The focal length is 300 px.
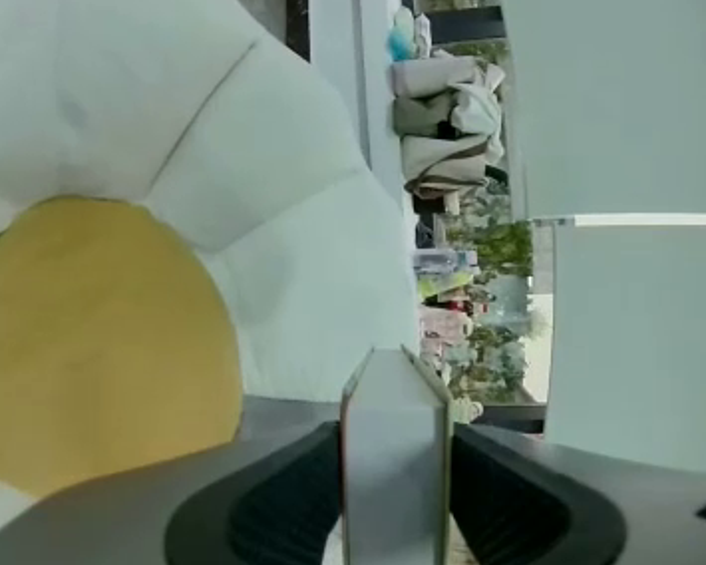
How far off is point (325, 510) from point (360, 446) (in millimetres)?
29

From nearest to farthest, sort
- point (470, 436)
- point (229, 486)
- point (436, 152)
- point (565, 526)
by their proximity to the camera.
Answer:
point (565, 526) → point (229, 486) → point (470, 436) → point (436, 152)

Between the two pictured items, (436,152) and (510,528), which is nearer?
(510,528)

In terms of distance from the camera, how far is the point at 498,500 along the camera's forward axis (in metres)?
0.070

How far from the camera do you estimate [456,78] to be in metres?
0.680

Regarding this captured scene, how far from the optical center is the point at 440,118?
0.701 meters

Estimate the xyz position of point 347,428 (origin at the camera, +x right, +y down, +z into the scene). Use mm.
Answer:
(-3, 50, 98)

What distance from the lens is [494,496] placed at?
0.238 feet

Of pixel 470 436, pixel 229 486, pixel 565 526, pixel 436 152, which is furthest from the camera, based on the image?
pixel 436 152

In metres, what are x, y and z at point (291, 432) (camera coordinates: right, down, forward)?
(-0.022, 0.052, 0.099)

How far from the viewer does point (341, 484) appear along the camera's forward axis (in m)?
0.098

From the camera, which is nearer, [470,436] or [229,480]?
[229,480]

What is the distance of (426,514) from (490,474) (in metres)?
0.036

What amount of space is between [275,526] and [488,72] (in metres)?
0.957

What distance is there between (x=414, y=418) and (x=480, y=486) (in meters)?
0.031

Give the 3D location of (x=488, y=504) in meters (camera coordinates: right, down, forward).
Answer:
(0.040, 0.070, 0.075)

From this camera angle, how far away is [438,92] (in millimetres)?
706

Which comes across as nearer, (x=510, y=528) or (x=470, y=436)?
(x=510, y=528)

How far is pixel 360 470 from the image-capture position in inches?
3.81

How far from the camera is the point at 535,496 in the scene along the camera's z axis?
56 mm

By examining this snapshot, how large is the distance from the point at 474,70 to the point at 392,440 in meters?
0.897

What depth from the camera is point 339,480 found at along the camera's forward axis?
3.88 inches

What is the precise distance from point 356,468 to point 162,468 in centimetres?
6.2
